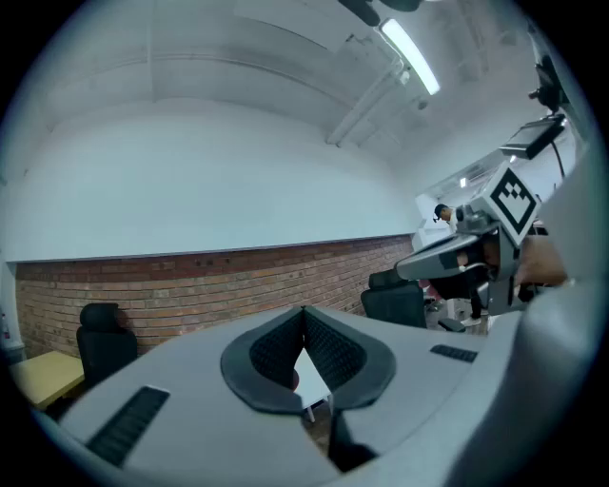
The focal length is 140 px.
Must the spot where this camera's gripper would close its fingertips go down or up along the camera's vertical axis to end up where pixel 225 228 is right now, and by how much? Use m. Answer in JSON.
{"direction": "up", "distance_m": 0.130}

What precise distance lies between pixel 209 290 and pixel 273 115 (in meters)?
1.93

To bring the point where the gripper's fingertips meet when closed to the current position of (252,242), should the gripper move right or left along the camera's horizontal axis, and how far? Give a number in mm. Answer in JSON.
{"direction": "left", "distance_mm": 331}

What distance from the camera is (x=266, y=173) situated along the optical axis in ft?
3.61

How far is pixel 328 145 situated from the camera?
5.698 feet

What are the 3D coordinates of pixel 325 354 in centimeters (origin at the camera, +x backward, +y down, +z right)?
(-7.6, 7.2, 1.5)

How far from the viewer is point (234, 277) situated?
907 millimetres

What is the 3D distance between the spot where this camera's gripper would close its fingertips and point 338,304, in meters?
1.30

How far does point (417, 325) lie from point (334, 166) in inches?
72.71

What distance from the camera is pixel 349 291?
4.459 feet

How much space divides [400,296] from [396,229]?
4.407 ft

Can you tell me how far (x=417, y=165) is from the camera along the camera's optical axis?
2408mm

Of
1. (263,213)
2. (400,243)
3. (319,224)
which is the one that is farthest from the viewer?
(400,243)

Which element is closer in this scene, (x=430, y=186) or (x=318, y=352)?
(x=318, y=352)

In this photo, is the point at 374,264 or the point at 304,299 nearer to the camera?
the point at 304,299

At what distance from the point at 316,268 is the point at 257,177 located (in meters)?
0.90

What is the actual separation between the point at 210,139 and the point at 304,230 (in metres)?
1.10

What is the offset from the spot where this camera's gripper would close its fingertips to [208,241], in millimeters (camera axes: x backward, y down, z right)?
(-652, -53, -562)

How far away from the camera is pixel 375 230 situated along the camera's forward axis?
1654mm

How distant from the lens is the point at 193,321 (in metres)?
0.70

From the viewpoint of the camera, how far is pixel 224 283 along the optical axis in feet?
2.83

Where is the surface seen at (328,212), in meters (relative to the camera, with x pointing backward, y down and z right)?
(-1.323, -0.269, 0.245)

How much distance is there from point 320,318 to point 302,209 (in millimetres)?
1130

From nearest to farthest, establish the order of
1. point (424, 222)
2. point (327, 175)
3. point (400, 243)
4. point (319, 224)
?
point (319, 224)
point (327, 175)
point (400, 243)
point (424, 222)

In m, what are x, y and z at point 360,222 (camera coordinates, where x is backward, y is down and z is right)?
(-1.538, -0.213, 0.643)

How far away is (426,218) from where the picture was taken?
260.6 centimetres

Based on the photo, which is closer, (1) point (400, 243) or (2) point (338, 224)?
(2) point (338, 224)
